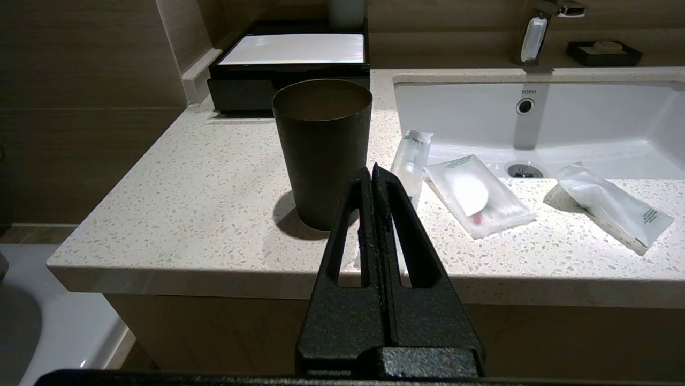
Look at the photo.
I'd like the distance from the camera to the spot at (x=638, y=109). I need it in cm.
It's 61.6 centimeters away.

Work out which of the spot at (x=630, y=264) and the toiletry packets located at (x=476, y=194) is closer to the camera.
I'd say the spot at (x=630, y=264).

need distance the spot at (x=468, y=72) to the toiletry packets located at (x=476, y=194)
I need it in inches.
About 14.9 inches.

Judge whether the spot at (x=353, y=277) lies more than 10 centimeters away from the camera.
yes

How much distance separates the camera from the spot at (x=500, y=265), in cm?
The spot at (x=500, y=265) sits about 27.5 centimeters away.

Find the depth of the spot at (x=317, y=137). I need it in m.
Roughly 0.256 meters from the viewpoint.

